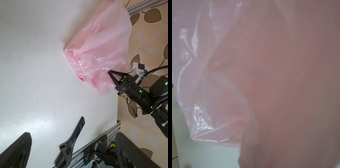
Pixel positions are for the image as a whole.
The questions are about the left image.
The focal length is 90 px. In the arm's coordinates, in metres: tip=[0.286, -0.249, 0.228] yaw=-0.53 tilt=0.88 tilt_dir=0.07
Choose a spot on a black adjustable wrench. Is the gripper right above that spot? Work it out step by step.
Black adjustable wrench: pixel (70, 144)
Going straight down, the gripper lands at: (16, 103)
Error right in the image: about 0.176 m
Error up in the image: about -0.174 m
Image right, in the arm's axes = (cos(yaw), sin(yaw)) = (cos(-0.53), sin(-0.53)) = (0.863, -0.506)
Image up, in the arm's axes = (-sin(yaw), cos(yaw)) = (0.506, 0.863)
Move = error right * image right + error up * image up = 0.176 * (0.863, -0.506) + (-0.174) * (0.506, 0.863) = (0.064, -0.239) m
Target = tip + move = (0.286, -0.249) + (0.064, -0.239) = (0.350, -0.488) m
Distance to move = sqrt(0.064^2 + (-0.239)^2) = 0.247 m
Lined up (within 0.02 m)? 0.247 >= 0.02, so no
